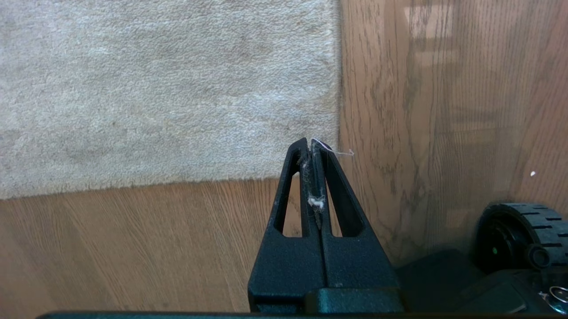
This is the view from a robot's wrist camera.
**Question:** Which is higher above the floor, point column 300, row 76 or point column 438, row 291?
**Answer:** point column 438, row 291

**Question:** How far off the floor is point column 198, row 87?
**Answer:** approx. 16 millimeters

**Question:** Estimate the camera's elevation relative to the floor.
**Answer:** approx. 431 millimeters

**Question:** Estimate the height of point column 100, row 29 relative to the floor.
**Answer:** approx. 15 millimeters

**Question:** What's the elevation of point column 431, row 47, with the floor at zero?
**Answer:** approx. 0 millimeters

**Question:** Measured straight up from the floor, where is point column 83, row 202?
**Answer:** approx. 0 millimeters

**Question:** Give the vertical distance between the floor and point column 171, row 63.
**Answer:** approx. 15 millimeters

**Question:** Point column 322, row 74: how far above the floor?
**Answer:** approx. 16 millimeters

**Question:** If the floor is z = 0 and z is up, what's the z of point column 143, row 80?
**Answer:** approx. 15 millimeters

